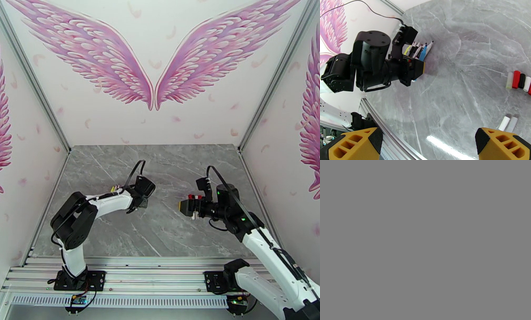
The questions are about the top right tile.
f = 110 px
To grasp the pen caps at pixel (517, 80), the jaws have to slide right.
For the fingertips to be even with the pen caps at pixel (517, 80), the arm must advance 10.3 centimeters.
Viewed through the wrist-mounted camera, the pen caps at pixel (517, 80) are displaced vertically from the gripper's boresight by 0.2 centimeters up.
